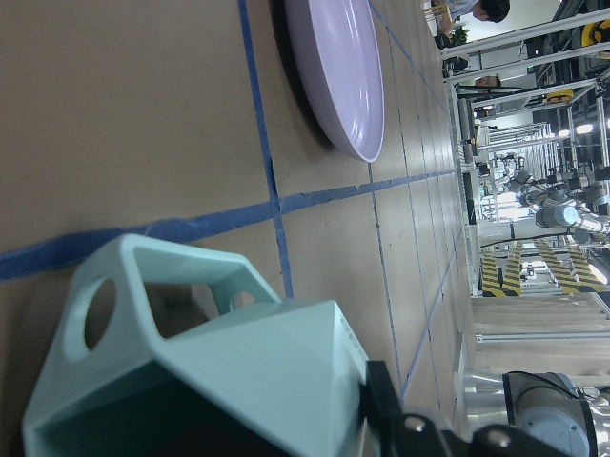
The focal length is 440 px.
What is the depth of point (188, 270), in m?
0.159
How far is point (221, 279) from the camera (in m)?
0.179
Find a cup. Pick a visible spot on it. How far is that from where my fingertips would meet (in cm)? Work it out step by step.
Where the fingertips would meet: pixel (341, 388), depth ≈ 16.0 cm
Cup: pixel (237, 372), depth ≈ 10.7 cm
Forward = object depth - fingertip depth = 10.7 - 16.0 = -5.3 cm
Right of the fingertips ≈ -2.9 cm
Down from the fingertips ≈ -2.3 cm
Total distance = √(forward² + right² + down²) = √((-5.3)² + (-2.9)² + (-2.3)²) = 6.5 cm
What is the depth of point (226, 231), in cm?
21.1
